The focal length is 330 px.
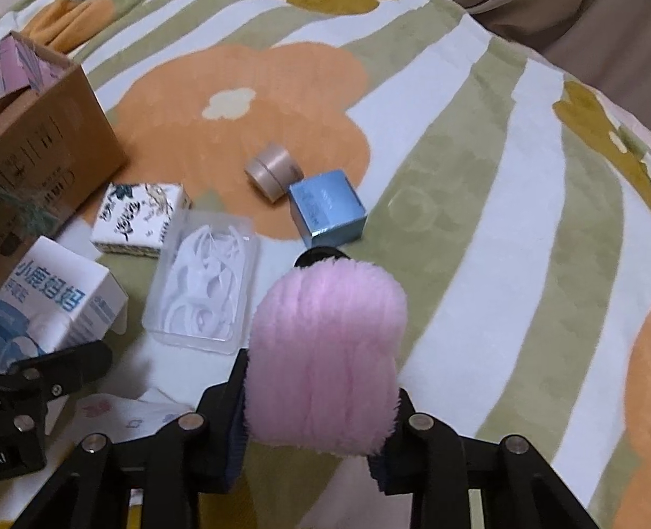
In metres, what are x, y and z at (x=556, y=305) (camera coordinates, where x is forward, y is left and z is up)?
(0.199, -0.172, -0.028)

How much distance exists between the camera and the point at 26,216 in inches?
6.14

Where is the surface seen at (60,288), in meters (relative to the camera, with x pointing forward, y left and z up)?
(0.114, 0.120, -0.010)

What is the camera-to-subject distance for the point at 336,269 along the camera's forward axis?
87 mm

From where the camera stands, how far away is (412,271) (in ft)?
0.675

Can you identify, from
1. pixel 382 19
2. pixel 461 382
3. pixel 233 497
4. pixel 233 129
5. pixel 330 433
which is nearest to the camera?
pixel 330 433

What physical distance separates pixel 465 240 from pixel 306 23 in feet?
1.133

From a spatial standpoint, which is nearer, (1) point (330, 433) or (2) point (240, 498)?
(1) point (330, 433)

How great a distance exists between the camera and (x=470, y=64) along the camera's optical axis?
1.200 feet

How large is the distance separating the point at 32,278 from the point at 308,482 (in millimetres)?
179

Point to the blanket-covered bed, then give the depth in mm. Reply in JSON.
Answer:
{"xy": [543, 169], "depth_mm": 249}

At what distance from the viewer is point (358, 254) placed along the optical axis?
21.1 centimetres

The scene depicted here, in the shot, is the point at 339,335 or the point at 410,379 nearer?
the point at 339,335

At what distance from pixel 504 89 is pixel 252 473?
47.6 cm

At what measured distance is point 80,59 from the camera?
314 mm

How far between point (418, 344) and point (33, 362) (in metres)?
0.195

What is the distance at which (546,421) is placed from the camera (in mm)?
169

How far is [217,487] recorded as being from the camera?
2.34 inches
